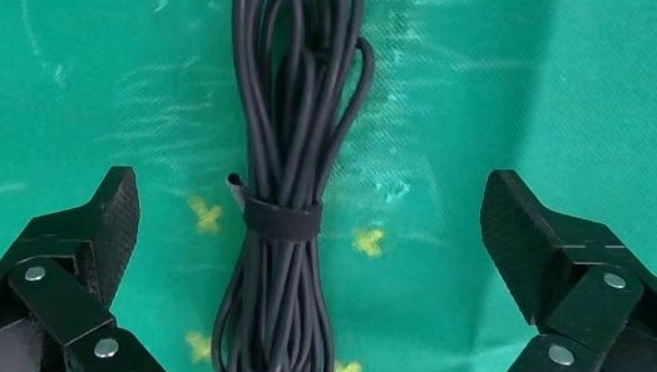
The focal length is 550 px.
Camera-to-point at x=276, y=93 range? -> Approximately 7.2 inches.
Say the depth of the point at x=98, y=92. -> 7.9 inches, roughly.
Which is closer to where the photo was taken from, the point at x=548, y=50 or the point at x=162, y=246? -> Should be the point at x=548, y=50.
Tell me how far into the scene the point at x=238, y=65 sits, measured from the camera. -> Somewhere near 6.8 inches.
Depth estimate for the point at x=245, y=332, please. -> It's 7.9 inches away.
